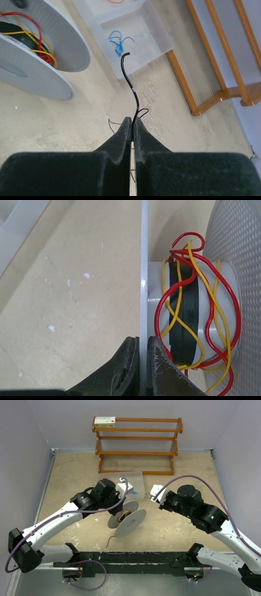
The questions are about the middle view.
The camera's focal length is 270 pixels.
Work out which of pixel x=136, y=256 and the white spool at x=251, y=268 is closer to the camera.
Going with the white spool at x=251, y=268.

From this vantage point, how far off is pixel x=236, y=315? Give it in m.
That's 0.162 m.

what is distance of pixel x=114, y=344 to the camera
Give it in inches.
Pixel x=114, y=344 sits about 12.6 in away.

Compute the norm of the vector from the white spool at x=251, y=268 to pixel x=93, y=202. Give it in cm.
The distance is about 21.1 cm.

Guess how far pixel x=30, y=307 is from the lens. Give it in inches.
It's about 12.5 in away.

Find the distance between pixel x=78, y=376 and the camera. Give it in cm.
Close to 32.4 cm.

